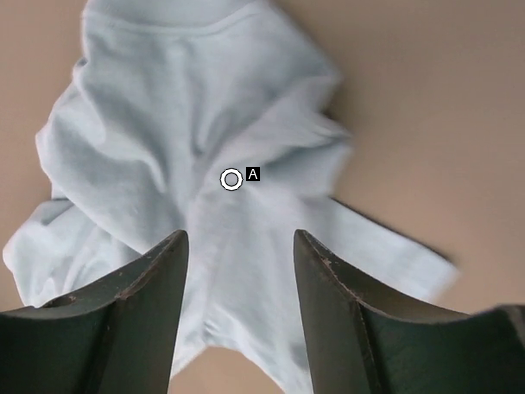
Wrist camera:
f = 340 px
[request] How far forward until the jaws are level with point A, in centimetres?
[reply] Still 8.6 centimeters.
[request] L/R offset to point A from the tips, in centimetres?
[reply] About 0.8 centimeters to the left.
